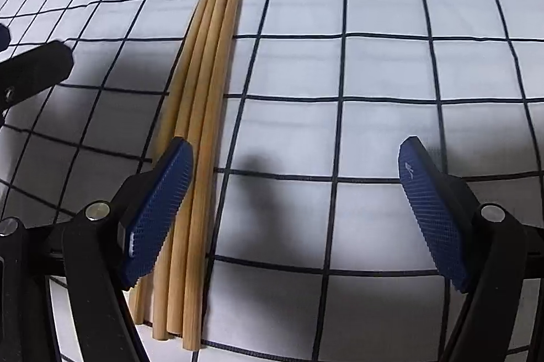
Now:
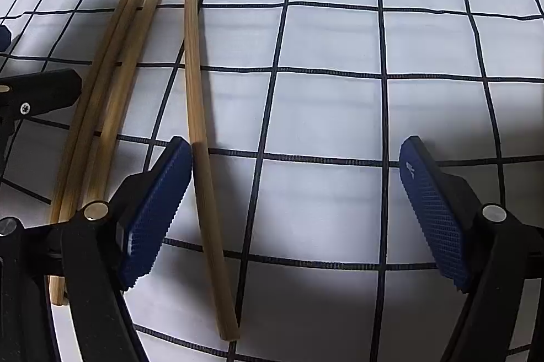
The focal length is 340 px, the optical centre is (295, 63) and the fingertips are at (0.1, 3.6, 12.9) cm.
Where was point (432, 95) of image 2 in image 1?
[480, 117]
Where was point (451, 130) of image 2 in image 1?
[496, 149]
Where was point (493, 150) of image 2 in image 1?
[534, 166]
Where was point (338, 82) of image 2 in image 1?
[398, 109]
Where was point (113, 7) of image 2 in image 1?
[167, 37]
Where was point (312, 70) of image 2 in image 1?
[373, 98]
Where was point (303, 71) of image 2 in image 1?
[365, 100]
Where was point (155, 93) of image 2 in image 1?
[227, 124]
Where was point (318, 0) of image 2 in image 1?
[373, 31]
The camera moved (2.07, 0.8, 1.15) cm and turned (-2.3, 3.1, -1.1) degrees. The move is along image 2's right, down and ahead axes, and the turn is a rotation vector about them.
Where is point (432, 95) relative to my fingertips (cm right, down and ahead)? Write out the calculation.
Match in image 1: (480, 117)
Lens distortion: too large to triangulate
Depth by eye ~ 13.3 cm
Right of the camera ~ 5.7 cm
Down from the camera ~ 1.3 cm
Offset = (right, down, depth) - fingertips = (5.7, 1.3, 13.3) - (0.1, 3.6, 12.9) = (5.6, -2.3, 0.4) cm
Would closing now pinch that exact spot? no
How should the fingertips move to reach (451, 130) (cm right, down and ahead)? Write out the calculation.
Match in image 1: (496, 149)
Lens distortion: too large to triangulate
Depth by eye ~ 12.2 cm
Right of the camera ~ 6.1 cm
Down from the camera ~ 2.6 cm
Offset = (right, down, depth) - fingertips = (6.1, 2.6, 12.2) - (0.1, 3.6, 12.9) = (6.0, -1.0, -0.7) cm
Would closing now pinch that exact spot? no
